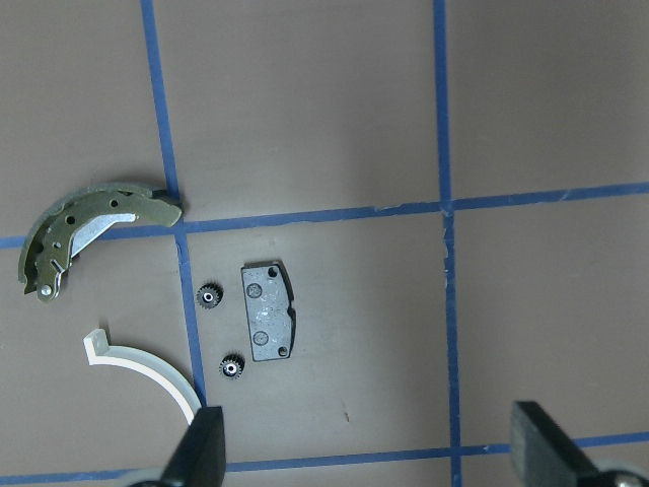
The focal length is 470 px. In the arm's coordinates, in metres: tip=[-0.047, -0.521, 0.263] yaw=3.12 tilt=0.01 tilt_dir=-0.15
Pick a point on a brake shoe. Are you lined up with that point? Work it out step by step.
Brake shoe: at (85, 228)
Spot straight below the gripper: (346, 275)
Offset right in the picture ≈ -0.225 m
Offset up in the picture ≈ 0.049 m
Picture right, in the arm's axes = (cos(yaw), sin(yaw)) = (cos(3.12), sin(3.12)) = (-1.000, 0.022)
Picture up, in the arm's axes = (-sin(yaw), cos(yaw)) = (-0.022, -1.000)
Move = offset right × picture right + offset up × picture up = -0.225 × (-1.000, 0.022) + 0.049 × (-0.022, -1.000) = (0.224, -0.054) m
Goal = tip + move = (-0.047, -0.521) + (0.224, -0.054) = (0.177, -0.575) m
Length of the move = √(0.224² + (-0.054)²) = 0.230 m
Lined up (within 0.02 m)? 0.230 ≥ 0.02, so no
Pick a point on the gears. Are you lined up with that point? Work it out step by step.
Gears: at (209, 296)
Spot straight below the gripper: (346, 275)
Offset right in the picture ≈ -0.125 m
Offset up in the picture ≈ -0.016 m
Picture right, in the arm's axes = (cos(yaw), sin(yaw)) = (cos(3.12), sin(3.12)) = (-1.000, 0.022)
Picture up, in the arm's axes = (-sin(yaw), cos(yaw)) = (-0.022, -1.000)
Move = offset right × picture right + offset up × picture up = -0.125 × (-1.000, 0.022) + (-0.016) × (-0.022, -1.000) = (0.125, 0.013) m
Goal = tip + move = (-0.047, -0.521) + (0.125, 0.013) = (0.078, -0.508) m
Length of the move = √(0.125² + 0.013²) = 0.126 m
Lined up (within 0.02 m)? 0.126 ≥ 0.02, so no
